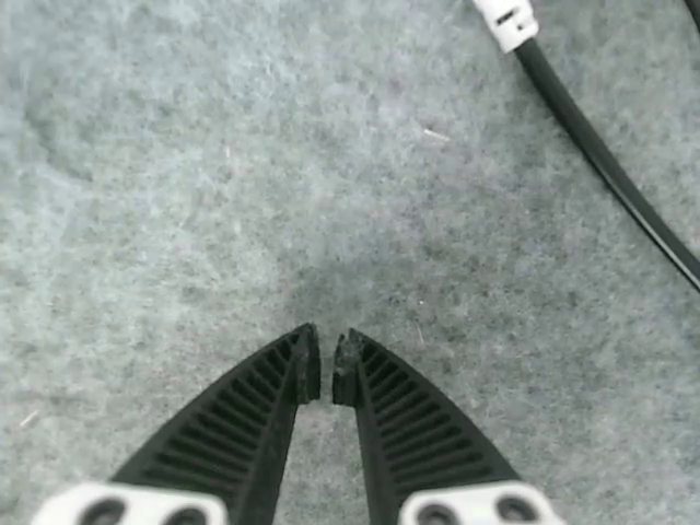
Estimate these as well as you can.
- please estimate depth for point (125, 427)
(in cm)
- 12.5 cm.
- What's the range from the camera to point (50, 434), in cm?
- 12.4 cm.
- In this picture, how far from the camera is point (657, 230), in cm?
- 13.0 cm.
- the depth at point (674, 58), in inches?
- 5.0 in.
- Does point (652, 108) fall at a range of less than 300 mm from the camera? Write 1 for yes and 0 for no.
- 1
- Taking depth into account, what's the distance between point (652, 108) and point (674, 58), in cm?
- 1.4 cm.
